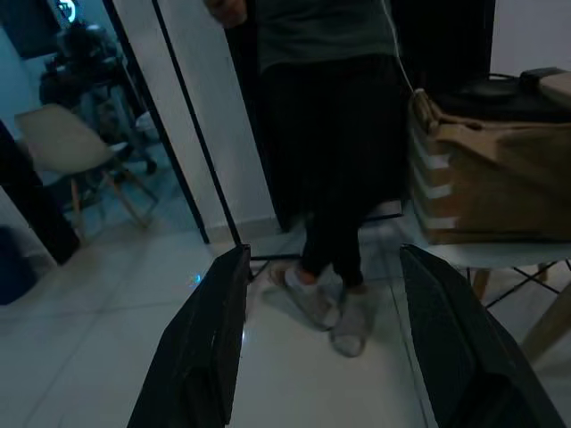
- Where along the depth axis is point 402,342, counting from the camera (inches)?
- 40.4 inches or so.
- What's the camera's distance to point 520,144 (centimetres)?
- It's 58.6 centimetres away.
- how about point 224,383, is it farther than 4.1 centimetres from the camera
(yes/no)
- yes
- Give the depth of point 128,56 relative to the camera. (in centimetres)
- Close to 123.3 centimetres.
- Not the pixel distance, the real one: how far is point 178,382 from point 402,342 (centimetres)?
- approx 108.1 centimetres
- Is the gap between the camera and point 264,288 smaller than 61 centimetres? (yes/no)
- no
